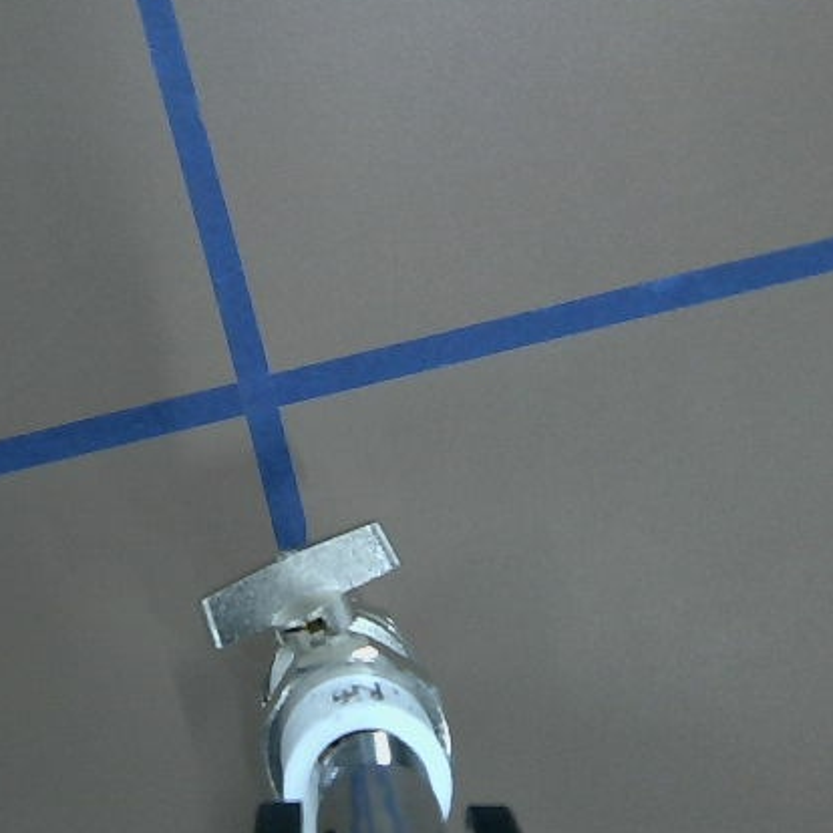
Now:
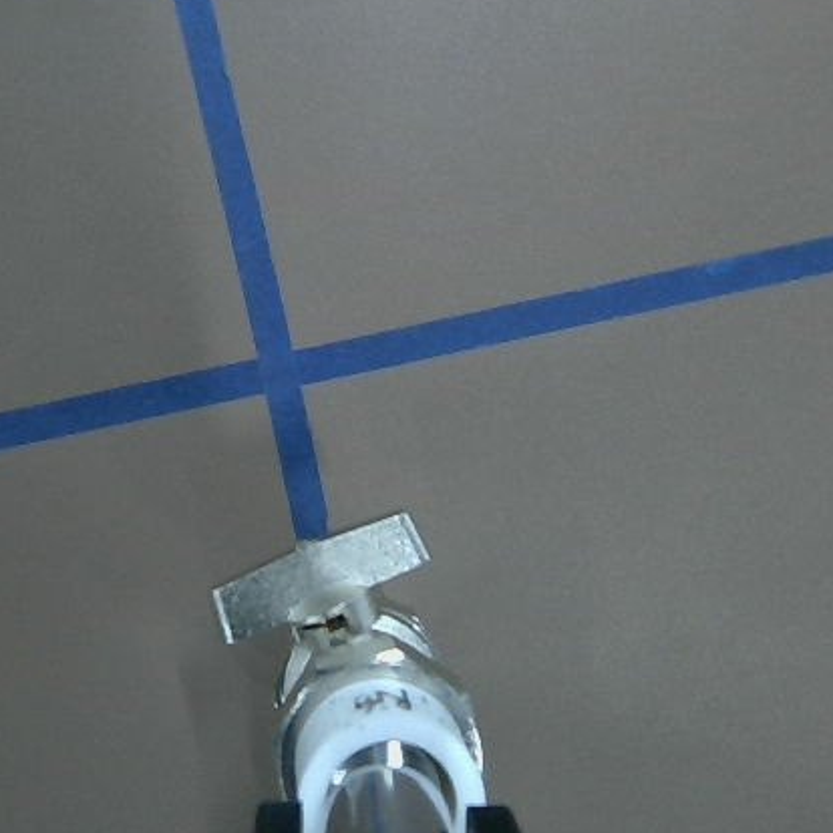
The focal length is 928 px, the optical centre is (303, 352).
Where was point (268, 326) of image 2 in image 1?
[246, 353]
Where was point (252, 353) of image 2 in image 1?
[232, 377]
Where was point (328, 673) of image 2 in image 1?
[309, 670]
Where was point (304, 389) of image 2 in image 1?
[282, 410]
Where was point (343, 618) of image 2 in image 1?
[321, 621]
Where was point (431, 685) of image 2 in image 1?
[402, 678]
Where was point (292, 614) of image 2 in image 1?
[276, 619]
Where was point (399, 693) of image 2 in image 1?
[372, 685]
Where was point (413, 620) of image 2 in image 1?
[387, 621]
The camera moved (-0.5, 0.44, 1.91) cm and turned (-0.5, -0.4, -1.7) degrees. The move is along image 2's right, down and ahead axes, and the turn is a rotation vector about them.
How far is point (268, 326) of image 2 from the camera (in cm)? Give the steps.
In image 1: (246, 353)
Lens distortion: small
Corrected for the turn = (246, 353) rotated by (0.5, 0.4, 1.7) degrees = (253, 343)
Parallax in y = 343 - 326 = 17 px
Pixels from centre = 343 - 352 = -9 px
Depth = (focal length × move down - pixels from centre × move ahead) / parallax = (928 × 0.44 - (-9) × 1.91) / 17 = (408.32 - (-17.19)) / 17 = 425.51 / 17 = 25.0 cm
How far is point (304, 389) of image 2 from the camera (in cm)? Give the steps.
In image 1: (282, 410)
Lens distortion: small
Corrected for the turn = (282, 410) rotated by (0.5, 0.4, 1.7) degrees = (287, 401)
Parallax in x = 287 - 304 = -17 px
Pixels from centre = 287 - 303 = -16 px
Depth = (focal length × move right - pixels from centre × move ahead) / parallax = (928 × (-0.5) - (-16) × 1.91) / (-17) = (-464 - (-30.56)) / (-17) = -433.44 / (-17) = 25.5 cm
